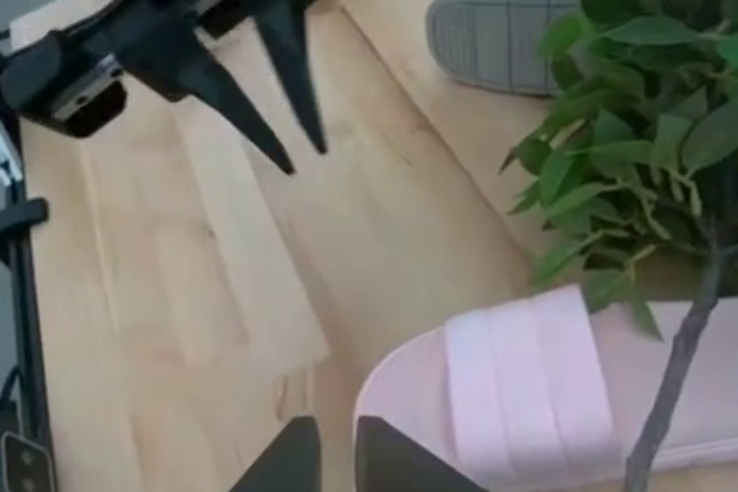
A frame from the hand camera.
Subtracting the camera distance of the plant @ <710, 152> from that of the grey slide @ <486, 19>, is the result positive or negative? positive
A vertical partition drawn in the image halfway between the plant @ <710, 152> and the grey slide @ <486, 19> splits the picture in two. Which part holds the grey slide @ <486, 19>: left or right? left
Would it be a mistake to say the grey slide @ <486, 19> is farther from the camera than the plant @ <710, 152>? no
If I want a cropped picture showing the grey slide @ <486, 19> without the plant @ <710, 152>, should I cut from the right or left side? right
